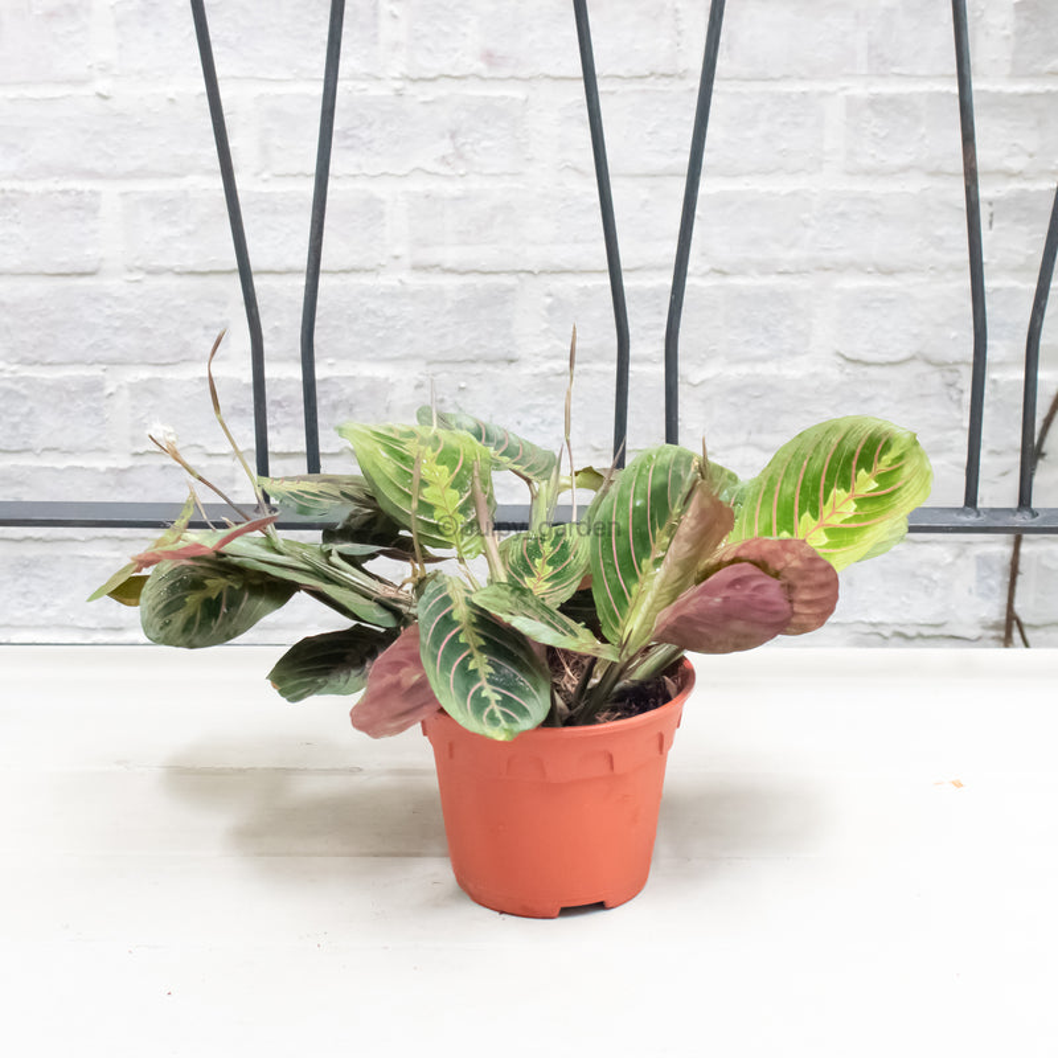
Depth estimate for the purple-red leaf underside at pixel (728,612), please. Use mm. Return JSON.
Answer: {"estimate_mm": 624}
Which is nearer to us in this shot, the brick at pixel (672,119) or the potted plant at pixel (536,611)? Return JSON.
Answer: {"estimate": "potted plant"}
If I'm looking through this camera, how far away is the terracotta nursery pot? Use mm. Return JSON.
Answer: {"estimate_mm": 685}
